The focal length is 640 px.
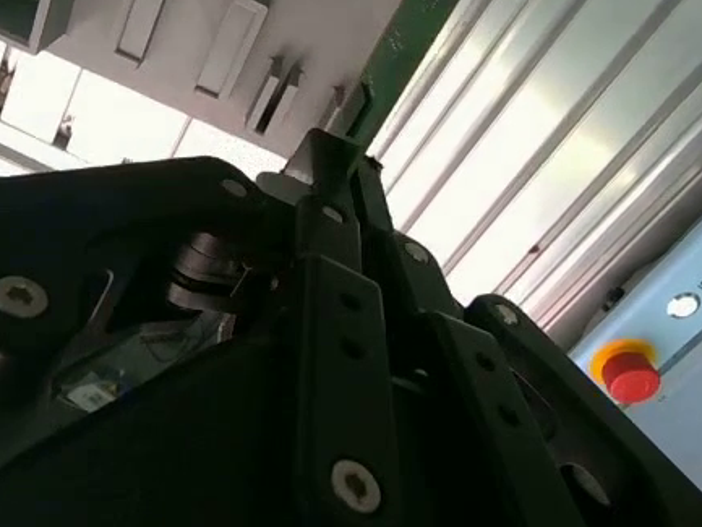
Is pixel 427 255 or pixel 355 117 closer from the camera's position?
pixel 427 255

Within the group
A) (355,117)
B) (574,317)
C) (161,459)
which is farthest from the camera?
(574,317)

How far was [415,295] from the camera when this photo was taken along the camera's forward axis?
0.114 meters

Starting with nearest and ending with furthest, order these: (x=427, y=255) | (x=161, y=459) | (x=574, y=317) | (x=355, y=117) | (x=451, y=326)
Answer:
(x=161, y=459)
(x=451, y=326)
(x=427, y=255)
(x=355, y=117)
(x=574, y=317)

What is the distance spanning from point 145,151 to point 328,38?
0.124 metres

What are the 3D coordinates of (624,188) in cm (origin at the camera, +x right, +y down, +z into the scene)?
(15.6, -4.3, 37.7)

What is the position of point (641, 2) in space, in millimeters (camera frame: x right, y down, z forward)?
(142, -128, 316)

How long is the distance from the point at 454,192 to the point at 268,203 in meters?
0.271

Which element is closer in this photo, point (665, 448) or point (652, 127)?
point (652, 127)

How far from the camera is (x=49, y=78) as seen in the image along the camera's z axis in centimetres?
32.5

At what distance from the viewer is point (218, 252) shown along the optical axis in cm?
10.7

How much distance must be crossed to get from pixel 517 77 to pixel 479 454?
0.291 m

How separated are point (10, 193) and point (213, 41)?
0.826 ft

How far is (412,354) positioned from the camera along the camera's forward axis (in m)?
0.105

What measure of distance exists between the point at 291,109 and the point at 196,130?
2.23 inches

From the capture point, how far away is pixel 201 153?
1.164ft

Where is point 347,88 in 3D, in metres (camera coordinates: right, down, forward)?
(-0.002, -0.091, 0.327)

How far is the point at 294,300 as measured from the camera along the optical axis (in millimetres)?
91

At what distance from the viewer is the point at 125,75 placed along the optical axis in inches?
12.52

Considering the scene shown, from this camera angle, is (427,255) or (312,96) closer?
(427,255)

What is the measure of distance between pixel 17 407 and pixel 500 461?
0.055 m

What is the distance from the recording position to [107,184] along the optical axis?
9.3 centimetres

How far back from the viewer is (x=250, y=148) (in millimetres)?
354
